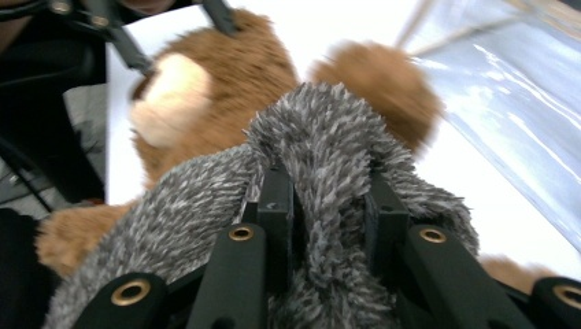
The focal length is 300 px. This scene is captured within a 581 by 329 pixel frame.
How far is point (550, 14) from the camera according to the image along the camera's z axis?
13.91 inches

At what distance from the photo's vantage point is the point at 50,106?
386 mm

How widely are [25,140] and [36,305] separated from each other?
10.31 inches

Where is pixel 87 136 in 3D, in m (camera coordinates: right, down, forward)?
(-0.929, -0.129, 1.353)

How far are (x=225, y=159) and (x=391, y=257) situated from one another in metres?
0.072

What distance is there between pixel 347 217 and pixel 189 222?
0.159 ft

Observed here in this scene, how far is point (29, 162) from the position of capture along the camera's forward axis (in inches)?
17.23

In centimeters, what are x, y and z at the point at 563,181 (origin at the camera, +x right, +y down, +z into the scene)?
(20.7, 1.3, 22.4)

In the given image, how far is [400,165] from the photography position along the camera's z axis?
0.100 metres

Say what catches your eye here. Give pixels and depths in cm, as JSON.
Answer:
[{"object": "grey vest", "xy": [206, 206], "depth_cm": 9.6}]

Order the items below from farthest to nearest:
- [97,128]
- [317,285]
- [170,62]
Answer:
[97,128], [170,62], [317,285]

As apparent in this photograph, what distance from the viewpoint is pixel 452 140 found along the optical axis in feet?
0.853

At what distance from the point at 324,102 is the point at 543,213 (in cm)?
20.9

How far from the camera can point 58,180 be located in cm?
46.9

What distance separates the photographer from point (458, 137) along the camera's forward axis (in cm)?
26.1

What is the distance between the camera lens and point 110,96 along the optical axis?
1.163 feet

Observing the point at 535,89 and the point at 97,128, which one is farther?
the point at 97,128

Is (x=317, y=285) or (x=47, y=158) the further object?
(x=47, y=158)
